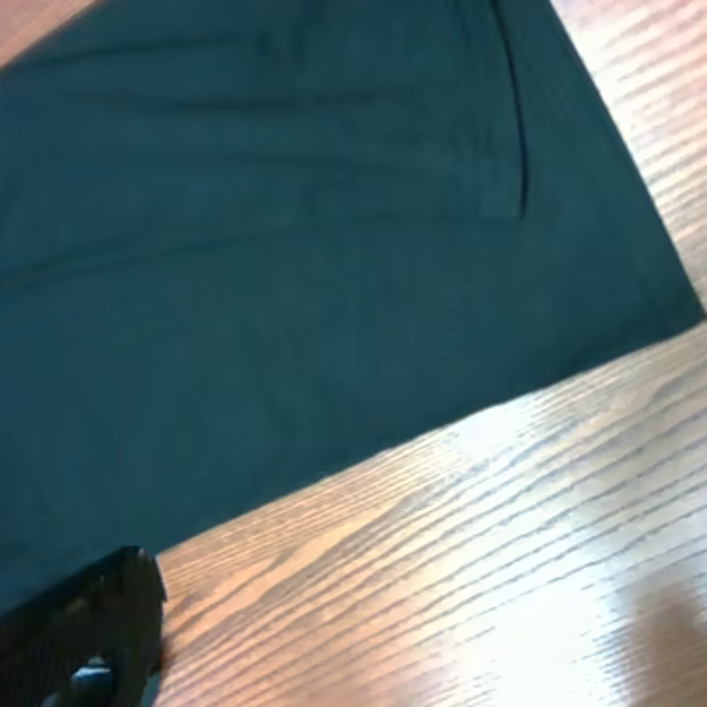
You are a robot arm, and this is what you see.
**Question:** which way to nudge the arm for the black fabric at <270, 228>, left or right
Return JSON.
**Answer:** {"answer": "left"}

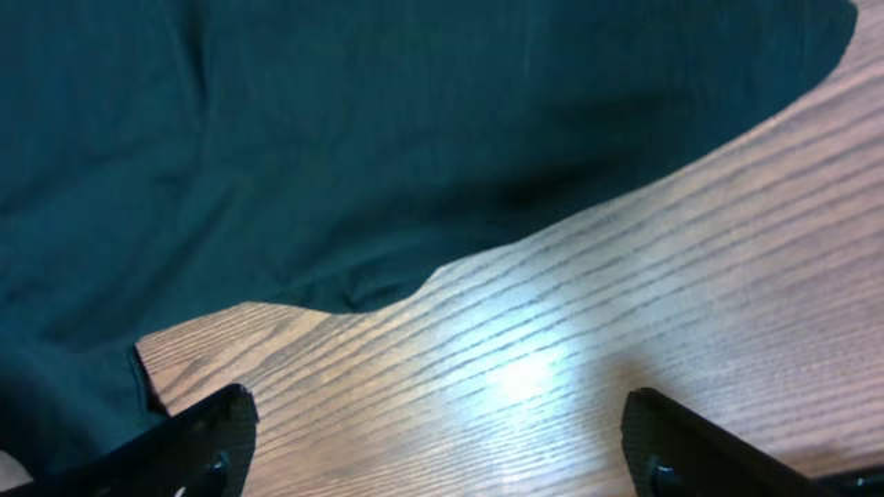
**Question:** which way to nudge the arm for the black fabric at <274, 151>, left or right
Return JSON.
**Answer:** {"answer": "left"}

